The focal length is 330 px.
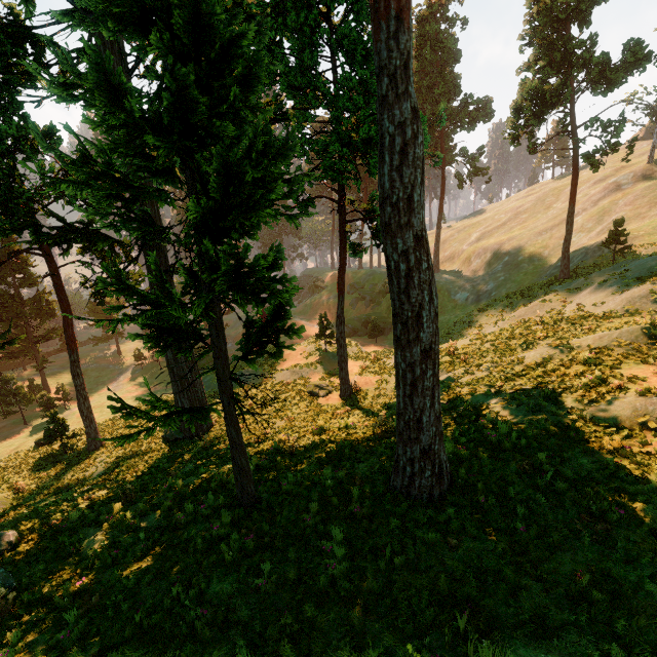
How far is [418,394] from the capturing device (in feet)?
21.5

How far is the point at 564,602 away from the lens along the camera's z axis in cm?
447

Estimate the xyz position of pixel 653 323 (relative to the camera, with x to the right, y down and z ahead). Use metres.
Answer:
(11.53, -0.16, 11.66)

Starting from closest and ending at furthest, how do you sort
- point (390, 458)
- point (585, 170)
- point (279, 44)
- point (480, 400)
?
point (390, 458) → point (480, 400) → point (279, 44) → point (585, 170)

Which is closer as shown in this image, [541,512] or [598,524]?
[598,524]

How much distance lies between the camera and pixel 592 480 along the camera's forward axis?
6520 mm

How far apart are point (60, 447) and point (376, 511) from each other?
2669 cm

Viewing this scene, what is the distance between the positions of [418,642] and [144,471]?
15206mm

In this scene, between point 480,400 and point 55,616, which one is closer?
point 55,616

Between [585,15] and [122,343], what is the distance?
255ft

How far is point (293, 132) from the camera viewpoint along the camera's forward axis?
5.89 m

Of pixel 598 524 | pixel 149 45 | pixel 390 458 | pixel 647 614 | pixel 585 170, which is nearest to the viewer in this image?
pixel 647 614

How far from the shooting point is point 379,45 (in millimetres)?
5629

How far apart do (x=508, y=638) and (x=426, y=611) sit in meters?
1.02

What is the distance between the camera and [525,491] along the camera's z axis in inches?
262

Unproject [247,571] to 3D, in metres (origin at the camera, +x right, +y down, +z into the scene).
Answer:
(-1.55, 4.66, 6.30)

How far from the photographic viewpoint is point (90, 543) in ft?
29.3

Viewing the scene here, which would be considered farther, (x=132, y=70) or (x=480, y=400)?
(x=132, y=70)

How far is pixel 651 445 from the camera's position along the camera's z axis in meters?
7.22

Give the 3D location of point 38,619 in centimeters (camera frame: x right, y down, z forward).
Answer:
(-550, 552, 623)

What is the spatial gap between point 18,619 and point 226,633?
15.5 ft

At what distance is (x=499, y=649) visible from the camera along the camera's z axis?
12.5 ft

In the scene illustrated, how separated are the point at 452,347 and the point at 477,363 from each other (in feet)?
9.20
